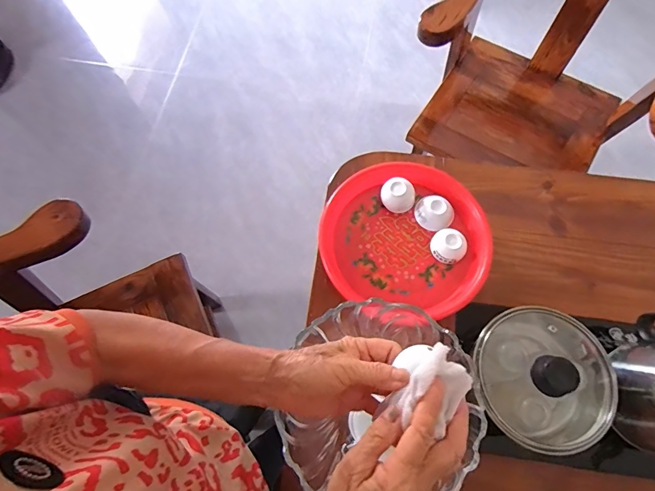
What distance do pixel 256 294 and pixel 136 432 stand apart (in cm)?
104.2

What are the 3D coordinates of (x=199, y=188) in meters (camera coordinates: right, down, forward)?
(-0.484, -0.216, 1.438)

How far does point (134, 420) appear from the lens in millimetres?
330

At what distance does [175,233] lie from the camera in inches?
54.15

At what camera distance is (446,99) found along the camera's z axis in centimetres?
111.2

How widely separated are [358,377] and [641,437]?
1.385ft

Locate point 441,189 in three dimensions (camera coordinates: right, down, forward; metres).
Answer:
(0.183, -0.089, 0.611)

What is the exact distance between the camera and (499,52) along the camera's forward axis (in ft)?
3.887

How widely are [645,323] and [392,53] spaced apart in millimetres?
1577

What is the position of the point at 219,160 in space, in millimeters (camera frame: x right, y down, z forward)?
(-430, -339, 1518)

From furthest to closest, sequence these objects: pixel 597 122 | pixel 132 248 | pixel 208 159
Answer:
1. pixel 208 159
2. pixel 132 248
3. pixel 597 122

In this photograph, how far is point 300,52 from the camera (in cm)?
168.2

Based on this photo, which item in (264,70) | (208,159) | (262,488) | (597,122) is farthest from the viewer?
(264,70)

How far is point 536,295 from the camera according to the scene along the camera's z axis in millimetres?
570

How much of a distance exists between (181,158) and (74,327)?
53.12 inches

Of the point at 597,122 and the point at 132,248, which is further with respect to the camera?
the point at 132,248

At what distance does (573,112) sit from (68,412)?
1.287 meters

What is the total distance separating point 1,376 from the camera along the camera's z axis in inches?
9.70

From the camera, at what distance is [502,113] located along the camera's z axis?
1.103m

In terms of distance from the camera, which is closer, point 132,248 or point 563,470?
point 563,470

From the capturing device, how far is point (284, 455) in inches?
16.51

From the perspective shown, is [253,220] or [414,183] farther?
[253,220]

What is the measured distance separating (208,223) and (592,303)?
1.181 meters
